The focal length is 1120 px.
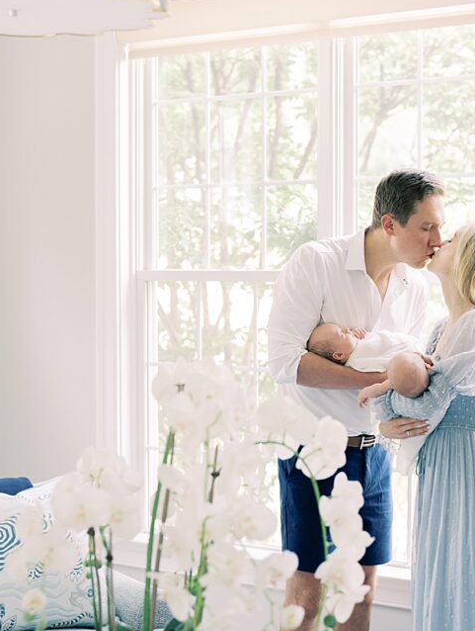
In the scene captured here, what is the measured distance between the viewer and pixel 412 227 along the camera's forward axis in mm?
3455

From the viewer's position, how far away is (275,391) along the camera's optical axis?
170 inches

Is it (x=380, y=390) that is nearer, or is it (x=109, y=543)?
(x=109, y=543)

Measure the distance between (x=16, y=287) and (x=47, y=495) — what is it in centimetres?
147

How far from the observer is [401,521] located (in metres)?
4.08

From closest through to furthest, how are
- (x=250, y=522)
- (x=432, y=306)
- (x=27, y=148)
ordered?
1. (x=250, y=522)
2. (x=432, y=306)
3. (x=27, y=148)

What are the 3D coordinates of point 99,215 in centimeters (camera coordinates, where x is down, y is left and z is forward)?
(-41, 56, 458)

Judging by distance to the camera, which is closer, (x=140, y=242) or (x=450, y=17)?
(x=450, y=17)

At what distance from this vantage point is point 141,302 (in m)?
4.60

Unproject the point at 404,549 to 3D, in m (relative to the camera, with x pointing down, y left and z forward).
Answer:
(0.85, -0.61, 4.08)

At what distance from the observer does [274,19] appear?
13.5ft

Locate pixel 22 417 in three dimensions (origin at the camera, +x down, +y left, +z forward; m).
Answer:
(0.44, 0.93, 4.89)

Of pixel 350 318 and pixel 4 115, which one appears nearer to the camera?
pixel 350 318

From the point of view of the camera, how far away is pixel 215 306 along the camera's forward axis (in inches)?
177

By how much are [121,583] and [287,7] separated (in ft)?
6.96

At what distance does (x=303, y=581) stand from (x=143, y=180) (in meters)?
1.86

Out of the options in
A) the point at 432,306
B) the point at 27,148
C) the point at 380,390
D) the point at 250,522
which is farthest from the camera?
the point at 27,148

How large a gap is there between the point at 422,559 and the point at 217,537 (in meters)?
1.83

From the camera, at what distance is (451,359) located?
3237mm

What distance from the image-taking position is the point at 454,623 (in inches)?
130

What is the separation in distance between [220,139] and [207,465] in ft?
9.24

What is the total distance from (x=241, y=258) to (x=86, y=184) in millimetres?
745

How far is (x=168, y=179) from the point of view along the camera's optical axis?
15.2 feet
